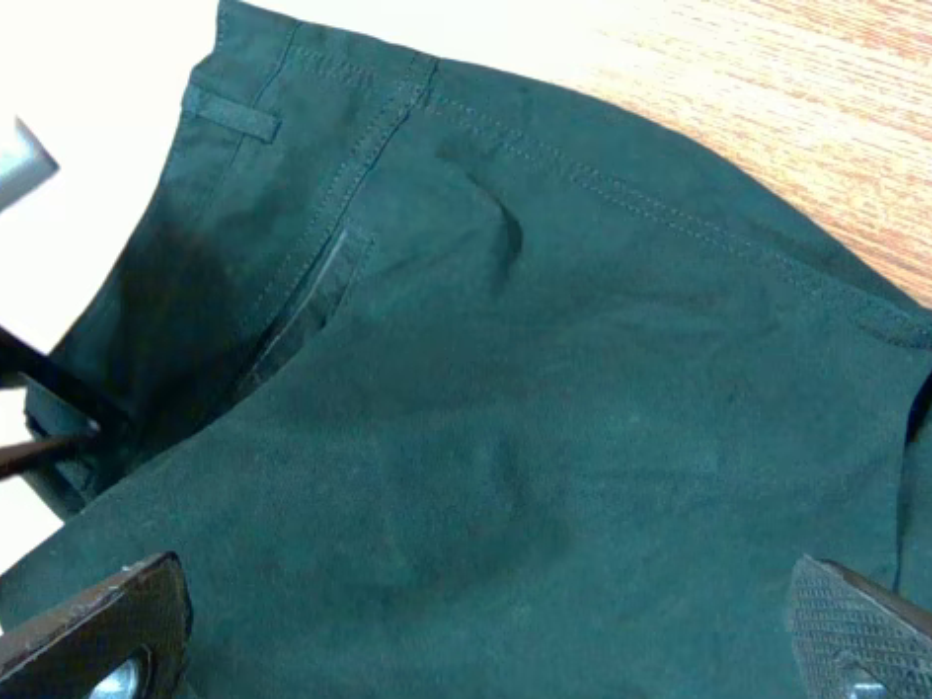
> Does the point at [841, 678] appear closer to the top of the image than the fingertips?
no
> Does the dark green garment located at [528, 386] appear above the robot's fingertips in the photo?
yes
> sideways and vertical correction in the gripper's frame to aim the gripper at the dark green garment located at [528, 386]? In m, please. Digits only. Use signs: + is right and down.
[+0.010, +0.045]
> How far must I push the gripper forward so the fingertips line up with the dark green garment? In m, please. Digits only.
0.152
